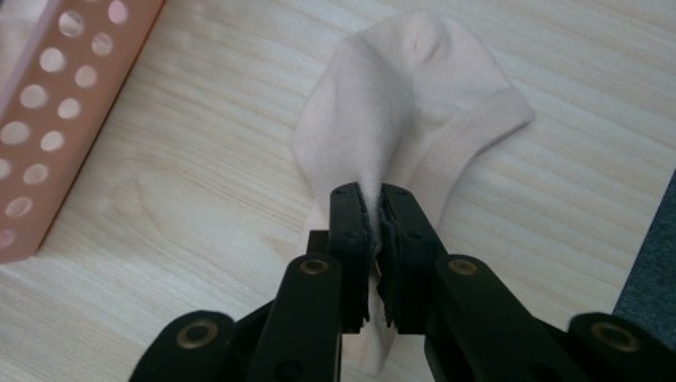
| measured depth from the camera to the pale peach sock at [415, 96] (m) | 0.150 |
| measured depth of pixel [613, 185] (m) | 0.148 |
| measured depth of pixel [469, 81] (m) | 0.147 |
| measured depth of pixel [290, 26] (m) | 0.162 |
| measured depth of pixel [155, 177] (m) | 0.162 |
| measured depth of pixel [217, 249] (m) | 0.158 |
